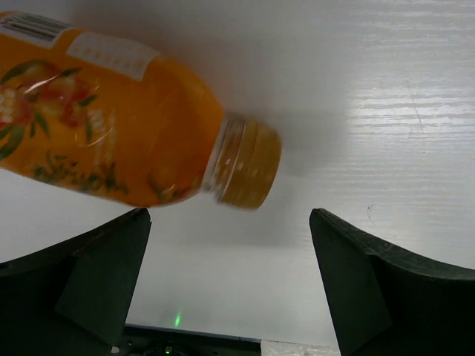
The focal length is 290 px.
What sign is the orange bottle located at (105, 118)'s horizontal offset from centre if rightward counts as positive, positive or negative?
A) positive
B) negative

B

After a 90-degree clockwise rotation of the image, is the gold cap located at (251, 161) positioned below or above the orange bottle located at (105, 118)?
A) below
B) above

A

